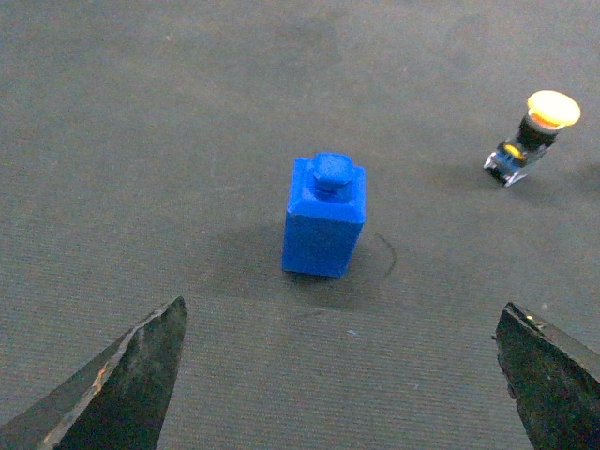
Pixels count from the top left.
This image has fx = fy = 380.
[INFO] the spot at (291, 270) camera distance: 26.8 centimetres
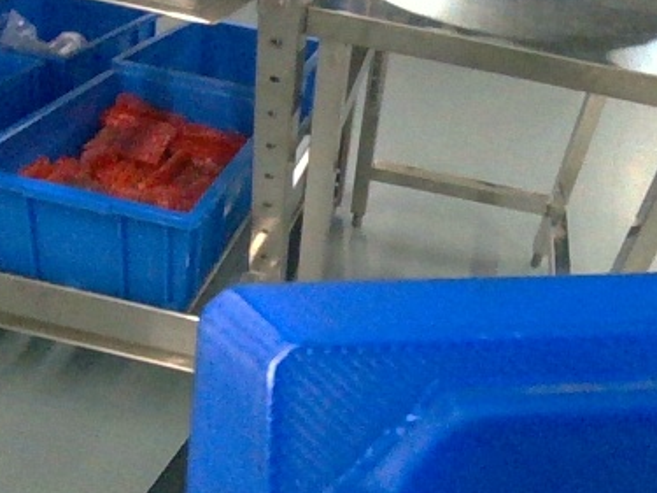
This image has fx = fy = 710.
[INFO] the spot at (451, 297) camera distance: 7.8 centimetres
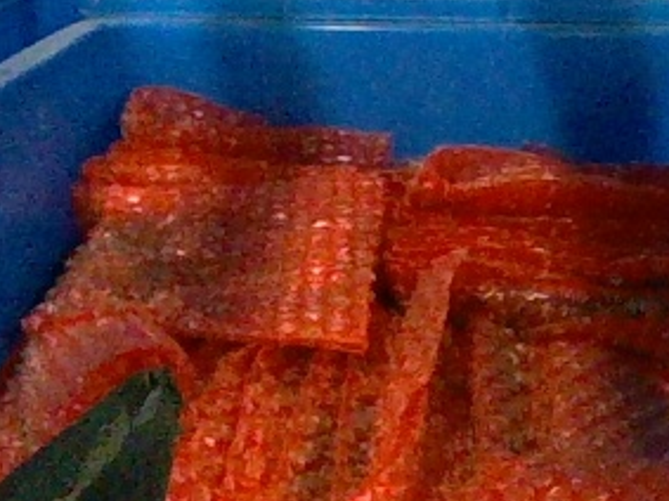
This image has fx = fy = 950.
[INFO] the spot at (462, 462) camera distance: 32.8 centimetres
